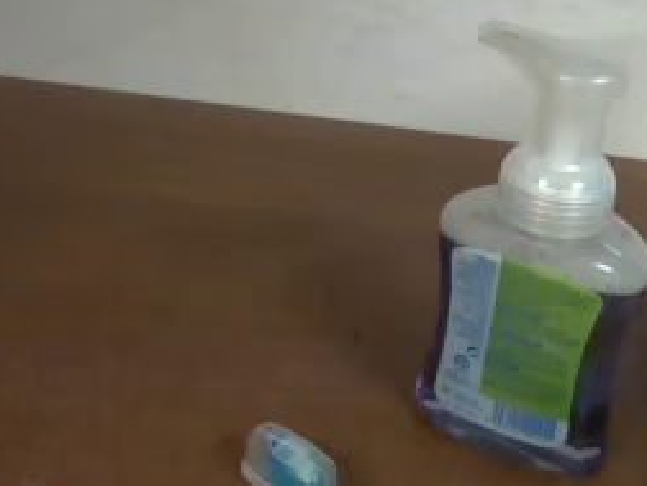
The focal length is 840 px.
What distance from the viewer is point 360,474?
1.081 feet

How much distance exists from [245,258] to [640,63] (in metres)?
0.32

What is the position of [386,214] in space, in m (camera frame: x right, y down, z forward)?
(0.040, -0.017, 0.513)

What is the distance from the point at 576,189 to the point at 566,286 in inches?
1.34

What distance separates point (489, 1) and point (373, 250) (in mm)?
214

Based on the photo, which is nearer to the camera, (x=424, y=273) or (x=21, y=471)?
(x=21, y=471)

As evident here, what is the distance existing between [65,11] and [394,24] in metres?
0.23

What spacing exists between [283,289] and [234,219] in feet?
0.25

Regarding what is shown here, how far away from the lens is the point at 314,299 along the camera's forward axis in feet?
1.42

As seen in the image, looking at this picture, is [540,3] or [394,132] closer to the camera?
[540,3]

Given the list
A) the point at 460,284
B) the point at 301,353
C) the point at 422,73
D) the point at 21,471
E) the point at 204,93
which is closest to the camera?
the point at 460,284

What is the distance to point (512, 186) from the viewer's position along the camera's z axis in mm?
288

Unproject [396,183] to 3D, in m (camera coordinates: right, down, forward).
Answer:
(0.049, -0.039, 0.548)

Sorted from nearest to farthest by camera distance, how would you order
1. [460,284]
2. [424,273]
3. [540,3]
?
[460,284], [424,273], [540,3]

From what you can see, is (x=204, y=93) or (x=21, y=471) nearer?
(x=21, y=471)

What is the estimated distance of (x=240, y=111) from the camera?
2.086 ft

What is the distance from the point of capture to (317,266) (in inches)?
18.03

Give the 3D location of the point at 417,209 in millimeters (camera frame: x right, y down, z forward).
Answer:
(59, -21, 518)

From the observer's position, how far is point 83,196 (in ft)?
1.69

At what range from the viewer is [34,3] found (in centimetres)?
63.6

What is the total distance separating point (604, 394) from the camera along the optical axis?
31.2 centimetres

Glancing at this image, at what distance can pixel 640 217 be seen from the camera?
52.4 centimetres

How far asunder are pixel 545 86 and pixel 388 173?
287mm
